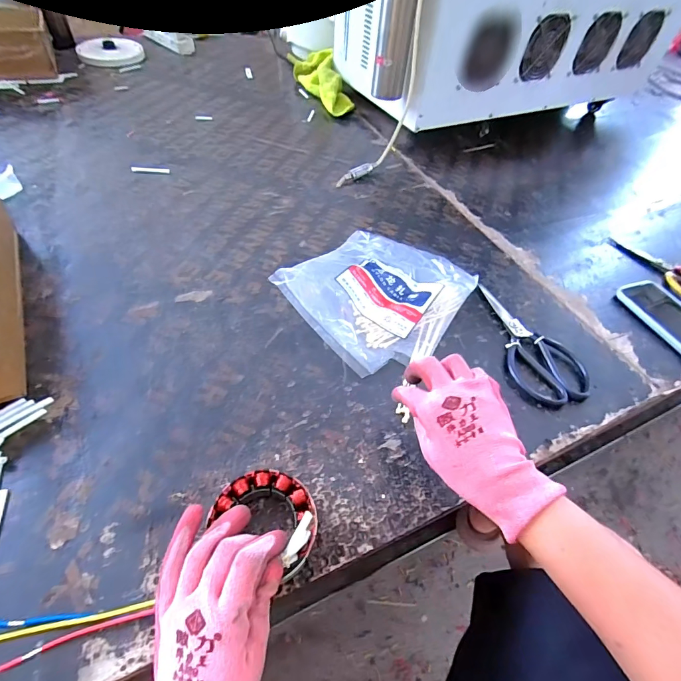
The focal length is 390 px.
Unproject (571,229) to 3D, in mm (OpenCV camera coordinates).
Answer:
(421, -203, 708)

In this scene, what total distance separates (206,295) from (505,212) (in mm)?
549

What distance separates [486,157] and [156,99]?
2.493 ft

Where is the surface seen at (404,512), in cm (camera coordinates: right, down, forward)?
(5.9, 15.8, 35.6)

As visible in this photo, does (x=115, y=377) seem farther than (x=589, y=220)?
No

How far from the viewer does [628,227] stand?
73.6 cm

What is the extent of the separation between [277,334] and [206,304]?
0.107 m

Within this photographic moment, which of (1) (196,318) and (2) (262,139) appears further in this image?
(2) (262,139)

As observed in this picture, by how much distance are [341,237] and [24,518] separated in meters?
0.507

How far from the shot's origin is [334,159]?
79.2 cm

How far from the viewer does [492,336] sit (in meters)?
0.510

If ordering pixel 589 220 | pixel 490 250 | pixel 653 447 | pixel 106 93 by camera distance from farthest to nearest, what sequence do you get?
pixel 653 447 → pixel 106 93 → pixel 589 220 → pixel 490 250

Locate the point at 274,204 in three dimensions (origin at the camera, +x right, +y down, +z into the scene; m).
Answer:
(-0.113, -0.232, 0.662)

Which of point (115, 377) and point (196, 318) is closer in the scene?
point (115, 377)

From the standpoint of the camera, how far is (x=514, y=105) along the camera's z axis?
2.819ft

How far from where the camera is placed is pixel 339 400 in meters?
0.426

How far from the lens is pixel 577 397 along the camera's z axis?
0.447m

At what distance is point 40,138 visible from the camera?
73.2cm

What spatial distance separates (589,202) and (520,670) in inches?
31.48

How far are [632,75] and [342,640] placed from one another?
1492mm

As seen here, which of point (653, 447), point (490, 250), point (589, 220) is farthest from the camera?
point (653, 447)

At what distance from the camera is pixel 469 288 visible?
555 millimetres

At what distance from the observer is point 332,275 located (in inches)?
18.92
